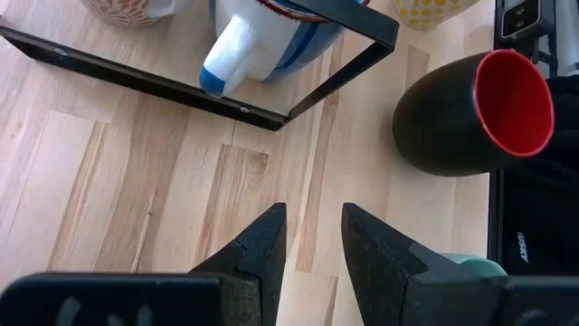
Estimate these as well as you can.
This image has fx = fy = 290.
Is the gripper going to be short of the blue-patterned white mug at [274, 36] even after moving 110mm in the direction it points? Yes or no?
No

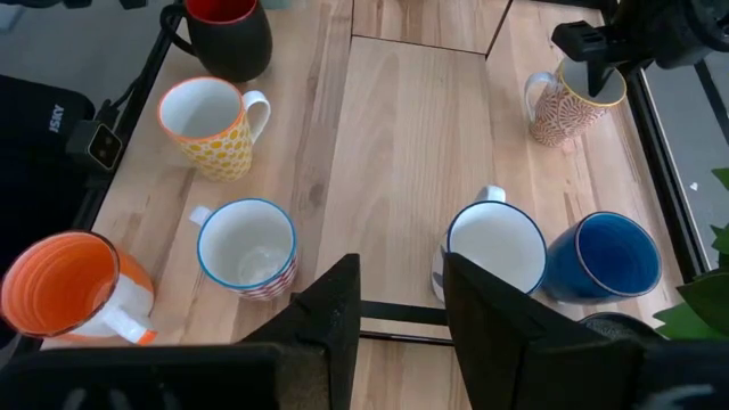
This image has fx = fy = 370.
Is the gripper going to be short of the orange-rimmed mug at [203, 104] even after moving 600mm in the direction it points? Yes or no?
No

